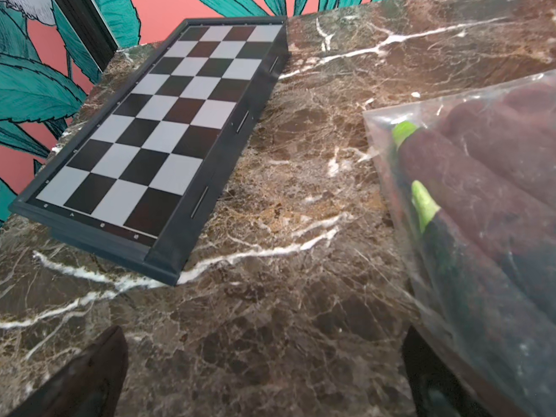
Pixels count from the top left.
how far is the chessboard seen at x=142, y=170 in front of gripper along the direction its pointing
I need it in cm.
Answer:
11.4
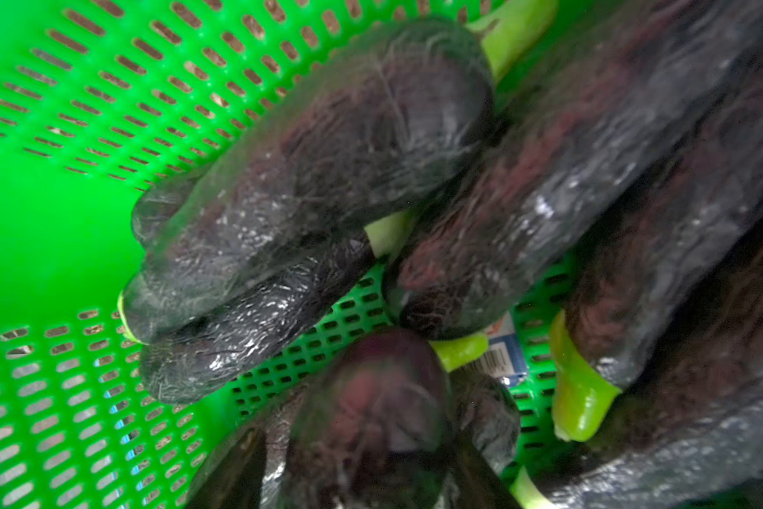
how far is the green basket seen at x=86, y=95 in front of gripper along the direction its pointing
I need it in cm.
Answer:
3.7
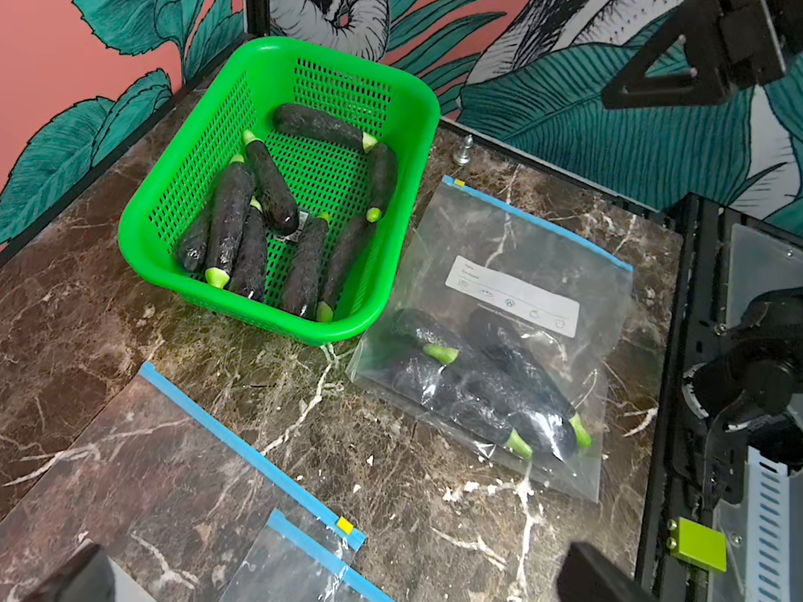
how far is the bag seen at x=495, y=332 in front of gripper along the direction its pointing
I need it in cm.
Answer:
36.3
